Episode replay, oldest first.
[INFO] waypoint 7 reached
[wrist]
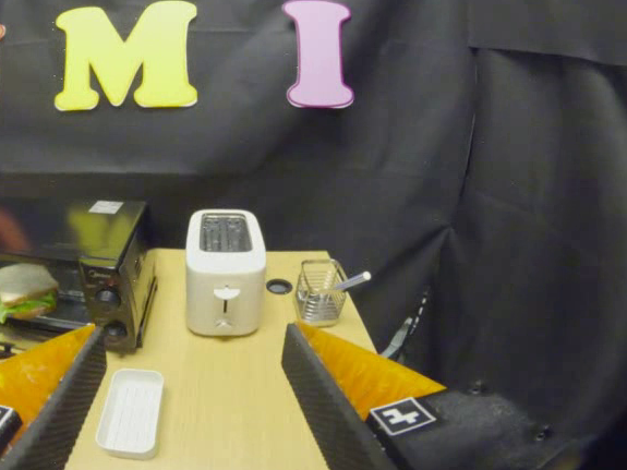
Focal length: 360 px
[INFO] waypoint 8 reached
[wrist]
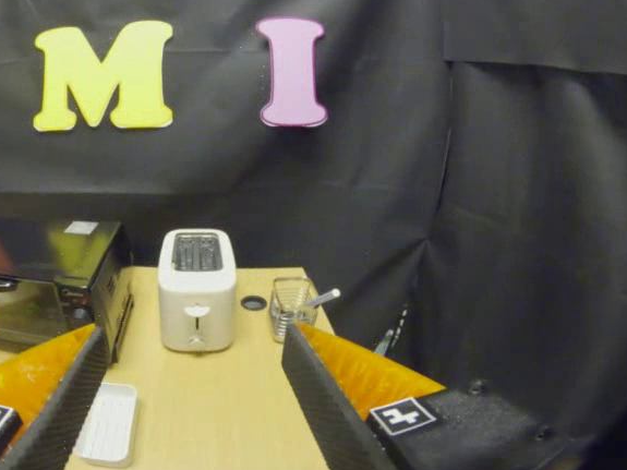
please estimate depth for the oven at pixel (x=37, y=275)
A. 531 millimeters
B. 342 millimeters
B
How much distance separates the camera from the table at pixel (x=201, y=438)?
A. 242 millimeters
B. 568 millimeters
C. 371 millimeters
C
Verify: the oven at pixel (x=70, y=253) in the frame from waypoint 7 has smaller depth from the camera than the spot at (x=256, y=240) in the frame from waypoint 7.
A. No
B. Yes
B
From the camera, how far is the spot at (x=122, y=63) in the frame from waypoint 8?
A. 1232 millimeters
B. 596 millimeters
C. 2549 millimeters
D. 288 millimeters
B
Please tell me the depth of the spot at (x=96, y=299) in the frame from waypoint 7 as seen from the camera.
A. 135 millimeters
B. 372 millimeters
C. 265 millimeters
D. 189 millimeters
B
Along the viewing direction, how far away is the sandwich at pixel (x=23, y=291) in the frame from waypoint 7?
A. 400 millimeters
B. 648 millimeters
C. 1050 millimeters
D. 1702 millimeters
A
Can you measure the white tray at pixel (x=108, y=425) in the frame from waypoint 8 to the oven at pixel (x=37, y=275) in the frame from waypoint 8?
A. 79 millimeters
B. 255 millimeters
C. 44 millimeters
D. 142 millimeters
B
